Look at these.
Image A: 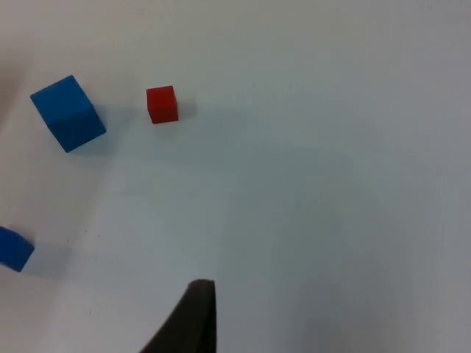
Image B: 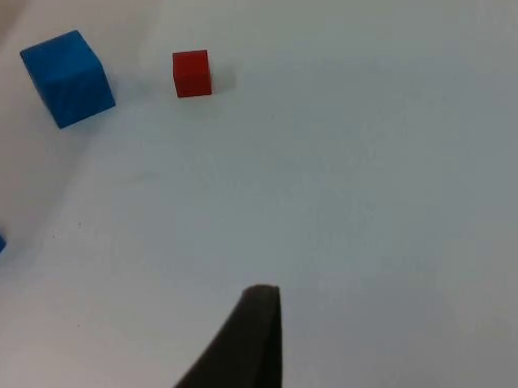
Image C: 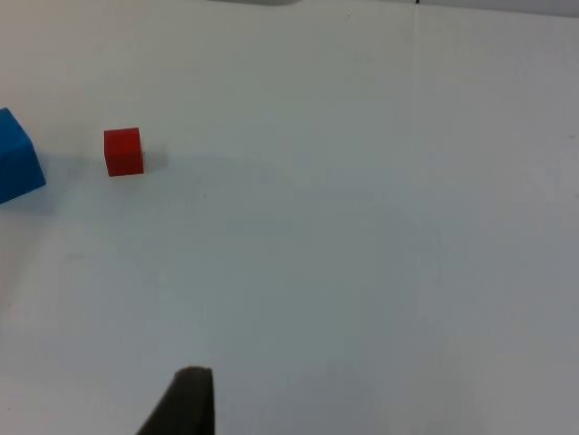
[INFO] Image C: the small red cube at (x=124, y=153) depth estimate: 53.1 cm
